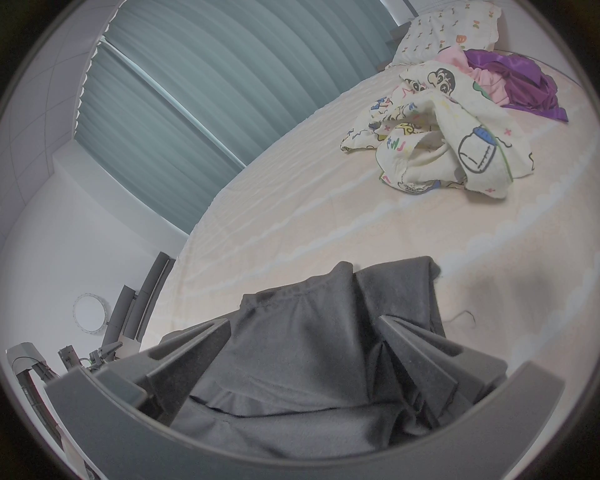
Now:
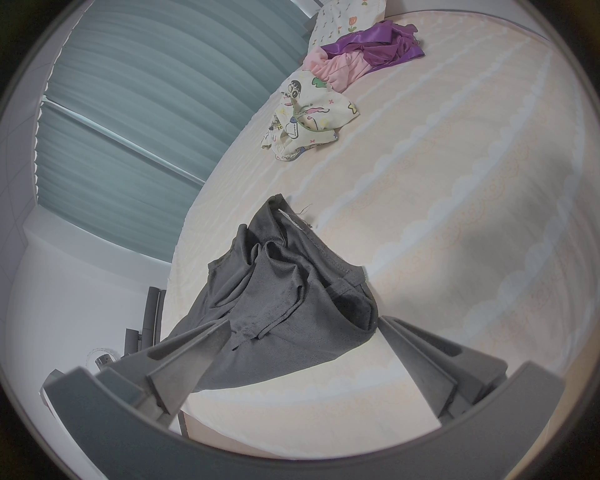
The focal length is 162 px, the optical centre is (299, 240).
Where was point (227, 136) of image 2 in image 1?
[283, 126]
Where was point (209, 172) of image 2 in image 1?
[253, 157]
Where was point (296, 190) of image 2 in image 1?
hidden
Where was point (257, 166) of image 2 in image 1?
[328, 173]
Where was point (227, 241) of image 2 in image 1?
[257, 272]
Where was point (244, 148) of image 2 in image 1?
[304, 142]
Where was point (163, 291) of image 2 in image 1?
[172, 260]
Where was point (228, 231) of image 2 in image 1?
[262, 257]
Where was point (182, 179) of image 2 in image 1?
[223, 157]
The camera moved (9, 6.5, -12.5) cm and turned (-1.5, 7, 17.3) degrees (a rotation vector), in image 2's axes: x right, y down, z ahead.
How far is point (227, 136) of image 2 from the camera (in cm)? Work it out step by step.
Same point in image 1: (283, 126)
Lens distortion: too large to triangulate
Depth by eye ≈ 123.3 cm
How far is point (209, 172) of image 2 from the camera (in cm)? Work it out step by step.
Same point in image 1: (253, 157)
Lens distortion: too large to triangulate
Depth by eye ≈ 142.2 cm
